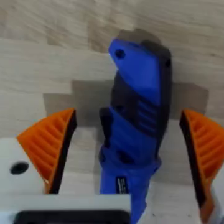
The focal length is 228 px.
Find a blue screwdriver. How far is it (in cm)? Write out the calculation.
Position in the image: (134, 124)
Edges: (102, 126), (163, 134)
Size in pixels = √((163 - 102)² + (134 - 126)²) = 62 px
Real size ≈ 5.1 cm
Depth = focal length × real size / size in pixels = 228 × 5.1 / 62 = 18.8 cm
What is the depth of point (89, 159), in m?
0.240
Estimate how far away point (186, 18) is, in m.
0.172
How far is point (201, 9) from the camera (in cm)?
16.9
